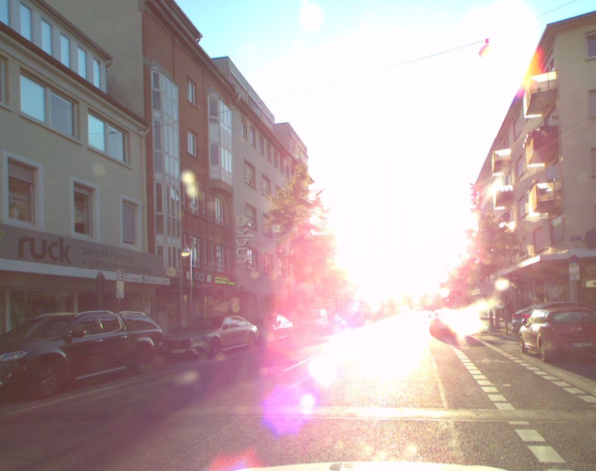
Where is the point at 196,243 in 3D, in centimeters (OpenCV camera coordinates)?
(-542, 58, 2503)

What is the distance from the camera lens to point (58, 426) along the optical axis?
23.1 ft

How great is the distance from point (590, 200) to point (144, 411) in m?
23.1

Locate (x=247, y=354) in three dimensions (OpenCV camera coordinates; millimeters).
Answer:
(-2069, 5015, 18226)

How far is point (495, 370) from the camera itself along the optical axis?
9999 millimetres

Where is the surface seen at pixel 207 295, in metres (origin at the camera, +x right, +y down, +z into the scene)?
(-4.55, 3.17, 23.14)

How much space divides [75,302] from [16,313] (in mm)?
2136

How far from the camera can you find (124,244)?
1929cm

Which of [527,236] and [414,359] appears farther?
[527,236]

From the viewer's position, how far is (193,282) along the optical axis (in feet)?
76.8

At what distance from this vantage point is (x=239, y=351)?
17.4 metres

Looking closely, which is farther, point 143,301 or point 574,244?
point 574,244

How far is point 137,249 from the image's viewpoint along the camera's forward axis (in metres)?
19.9

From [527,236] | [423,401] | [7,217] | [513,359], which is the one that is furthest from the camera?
[527,236]

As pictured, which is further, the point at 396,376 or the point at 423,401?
the point at 396,376

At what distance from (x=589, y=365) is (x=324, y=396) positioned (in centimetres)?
760

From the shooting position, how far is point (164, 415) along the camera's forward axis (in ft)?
23.3

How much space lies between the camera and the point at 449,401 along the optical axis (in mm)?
6761

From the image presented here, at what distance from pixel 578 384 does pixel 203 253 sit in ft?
67.0

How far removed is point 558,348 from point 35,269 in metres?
15.6

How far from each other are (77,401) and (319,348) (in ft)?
35.4

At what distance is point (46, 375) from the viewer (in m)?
9.22

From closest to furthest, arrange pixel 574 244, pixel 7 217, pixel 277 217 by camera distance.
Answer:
pixel 7 217, pixel 574 244, pixel 277 217
